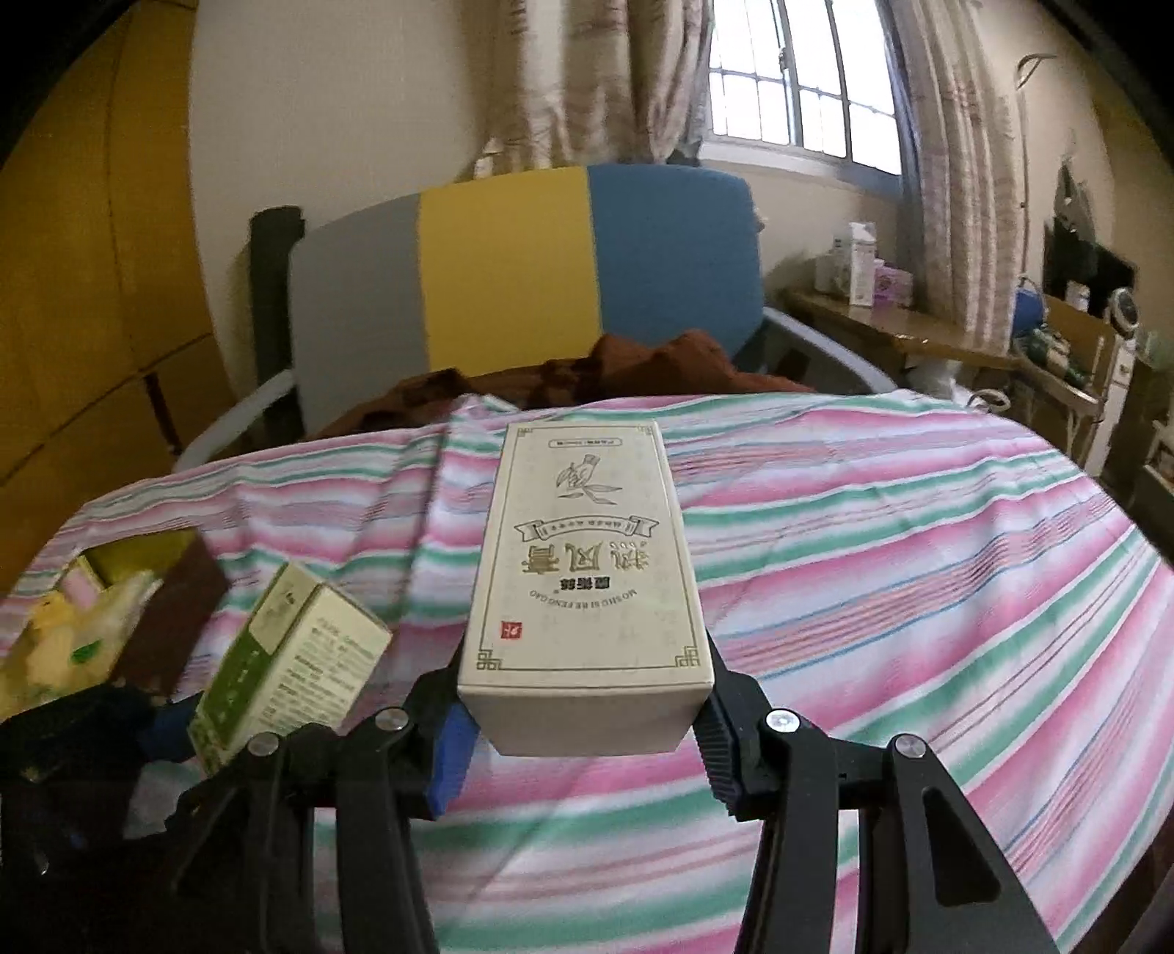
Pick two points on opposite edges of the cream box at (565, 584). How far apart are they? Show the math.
True span ≈ 5.0 cm
Opposite edges: (475, 584), (695, 584)
Span in the image = 695 - 475 = 220 px
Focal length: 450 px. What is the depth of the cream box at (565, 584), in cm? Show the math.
Distance = focal length × true span / span in the image = 450 × 5.0 / 220 = 10.2 cm
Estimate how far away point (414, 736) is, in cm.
7.3
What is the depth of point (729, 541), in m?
0.28
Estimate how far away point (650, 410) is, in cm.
43.6
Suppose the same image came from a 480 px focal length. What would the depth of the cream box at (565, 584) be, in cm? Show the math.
Distance = focal length × true span / span in the image = 480 × 5.0 / 220 = 10.9 cm
